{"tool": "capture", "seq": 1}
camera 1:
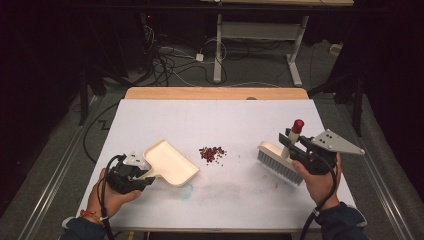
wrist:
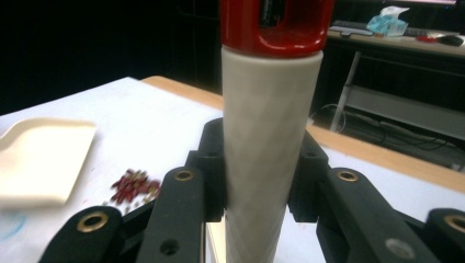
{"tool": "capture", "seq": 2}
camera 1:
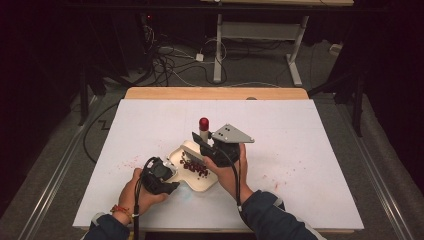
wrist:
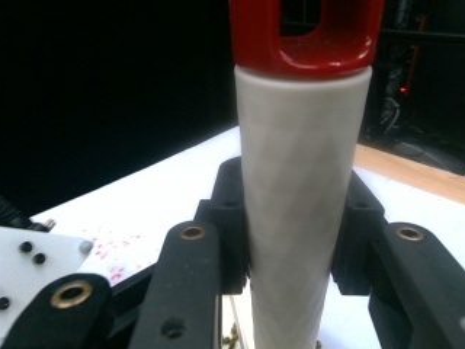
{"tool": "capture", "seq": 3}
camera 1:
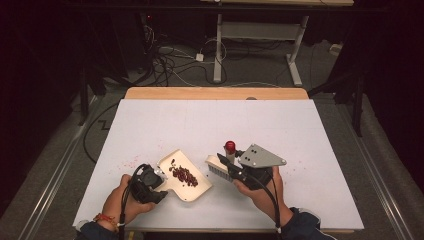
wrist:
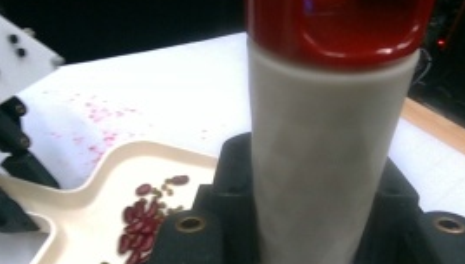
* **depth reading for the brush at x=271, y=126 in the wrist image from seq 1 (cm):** 6
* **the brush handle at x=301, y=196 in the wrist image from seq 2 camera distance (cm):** 6
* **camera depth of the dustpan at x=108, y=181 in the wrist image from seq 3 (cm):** 31
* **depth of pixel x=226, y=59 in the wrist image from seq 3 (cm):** 53
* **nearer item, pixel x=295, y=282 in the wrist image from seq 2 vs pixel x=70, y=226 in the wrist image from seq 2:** pixel x=295, y=282 in the wrist image from seq 2
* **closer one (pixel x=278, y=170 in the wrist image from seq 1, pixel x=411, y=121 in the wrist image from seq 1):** pixel x=278, y=170 in the wrist image from seq 1
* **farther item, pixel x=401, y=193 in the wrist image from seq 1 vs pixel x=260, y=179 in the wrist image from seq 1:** pixel x=401, y=193 in the wrist image from seq 1
